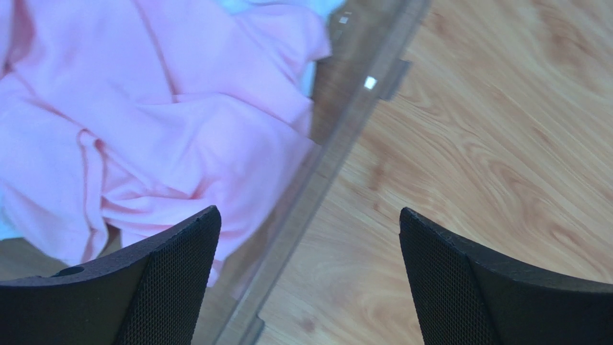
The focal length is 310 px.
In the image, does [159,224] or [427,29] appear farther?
[427,29]

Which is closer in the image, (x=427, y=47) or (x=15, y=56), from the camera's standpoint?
(x=15, y=56)

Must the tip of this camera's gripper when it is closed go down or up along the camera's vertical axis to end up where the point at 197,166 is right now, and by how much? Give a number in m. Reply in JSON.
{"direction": "up", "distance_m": 0.026}

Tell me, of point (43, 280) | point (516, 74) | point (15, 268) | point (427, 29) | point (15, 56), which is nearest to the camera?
point (43, 280)

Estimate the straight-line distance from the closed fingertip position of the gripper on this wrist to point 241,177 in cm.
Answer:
9.9

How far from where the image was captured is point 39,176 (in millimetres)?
218

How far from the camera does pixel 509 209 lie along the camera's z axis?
1.197 feet

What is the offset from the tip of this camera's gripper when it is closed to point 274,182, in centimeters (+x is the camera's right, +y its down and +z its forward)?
(-2.6, -1.4, 8.5)

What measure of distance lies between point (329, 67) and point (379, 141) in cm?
9.2

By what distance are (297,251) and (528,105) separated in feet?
1.051

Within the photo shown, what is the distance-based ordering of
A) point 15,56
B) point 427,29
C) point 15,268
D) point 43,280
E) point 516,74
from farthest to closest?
point 516,74 → point 427,29 → point 15,268 → point 15,56 → point 43,280

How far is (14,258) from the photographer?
0.856 ft

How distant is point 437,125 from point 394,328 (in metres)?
0.228

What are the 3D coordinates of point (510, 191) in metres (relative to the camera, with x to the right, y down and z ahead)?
(0.236, 0.018, 0.364)

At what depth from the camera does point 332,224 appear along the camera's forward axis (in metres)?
0.321

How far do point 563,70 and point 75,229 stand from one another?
0.534 metres

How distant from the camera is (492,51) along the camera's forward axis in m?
0.354

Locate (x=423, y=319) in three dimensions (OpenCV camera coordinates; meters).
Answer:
(0.042, 0.054, 0.116)

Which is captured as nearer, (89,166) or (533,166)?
(89,166)

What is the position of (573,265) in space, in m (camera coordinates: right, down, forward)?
(0.330, 0.112, 0.387)

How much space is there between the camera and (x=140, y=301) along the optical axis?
0.079m

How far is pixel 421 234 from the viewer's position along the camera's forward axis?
0.118 metres

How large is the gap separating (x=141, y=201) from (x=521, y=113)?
16.13 inches

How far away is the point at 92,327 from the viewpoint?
0.205 feet

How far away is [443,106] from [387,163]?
0.303 feet

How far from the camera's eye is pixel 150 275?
84 millimetres

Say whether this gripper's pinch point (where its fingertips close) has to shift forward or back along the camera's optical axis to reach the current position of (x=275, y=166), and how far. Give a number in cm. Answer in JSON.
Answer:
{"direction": "forward", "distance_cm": 8.4}
